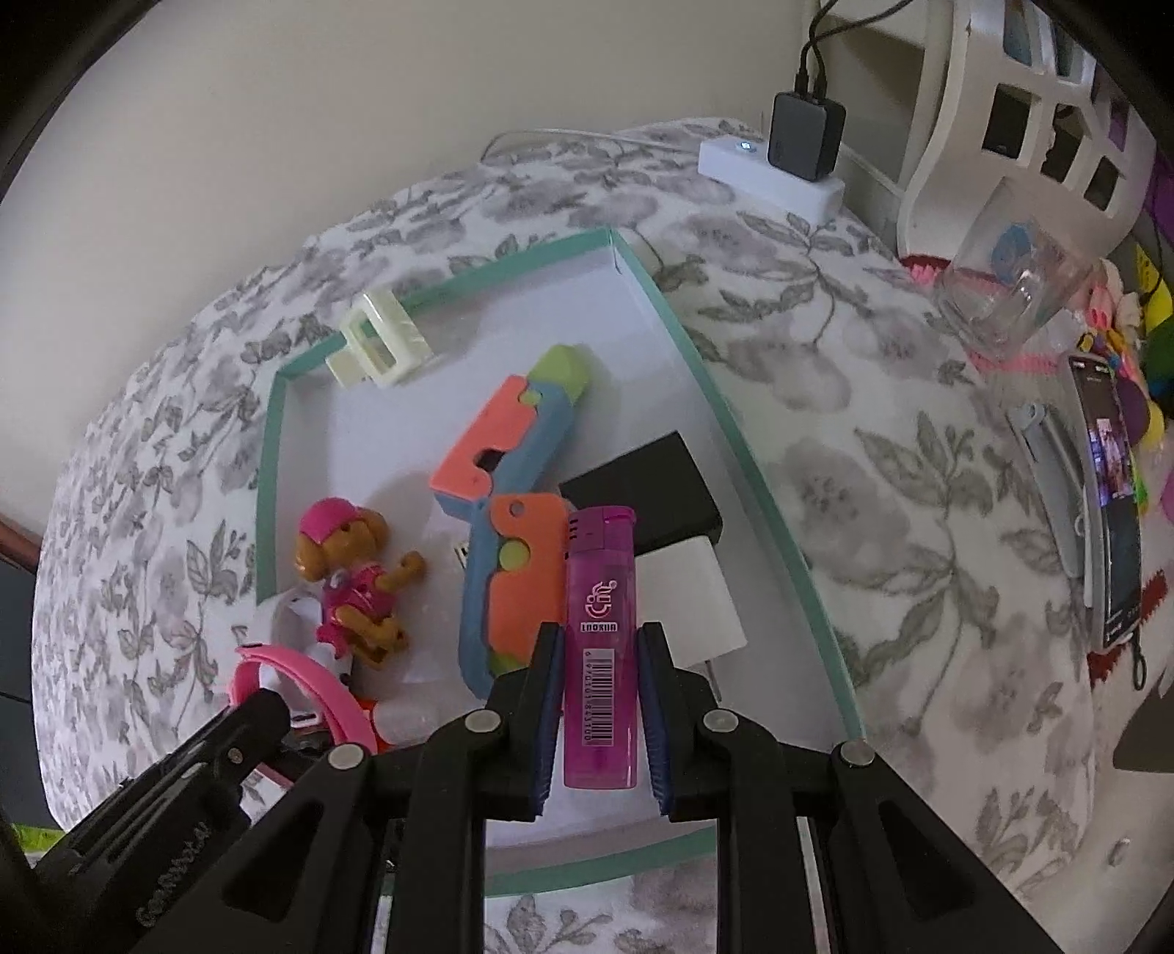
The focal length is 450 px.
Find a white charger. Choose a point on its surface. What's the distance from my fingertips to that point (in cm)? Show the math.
Where the fingertips would meet: pixel (598, 641), depth ≈ 12.9 cm
White charger: pixel (687, 602), depth ≈ 14.8 cm
Ahead = object depth − fingertip depth = 14.8 − 12.9 = 1.9 cm
Right of the fingertips ≈ 3.0 cm
Down from the fingertips ≈ -0.8 cm
Distance = √(ahead² + right² + down²) = √(1.9² + 3.0² + (-0.8)²) = 3.6 cm
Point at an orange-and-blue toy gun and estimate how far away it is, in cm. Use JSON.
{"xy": [507, 500], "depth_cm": 15.5}
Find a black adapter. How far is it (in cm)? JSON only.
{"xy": [797, 158], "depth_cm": 21.9}
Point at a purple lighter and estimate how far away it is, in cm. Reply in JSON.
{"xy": [600, 639], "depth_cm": 11.7}
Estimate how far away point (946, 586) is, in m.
0.159
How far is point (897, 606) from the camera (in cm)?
16.0
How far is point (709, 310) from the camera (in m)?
0.228
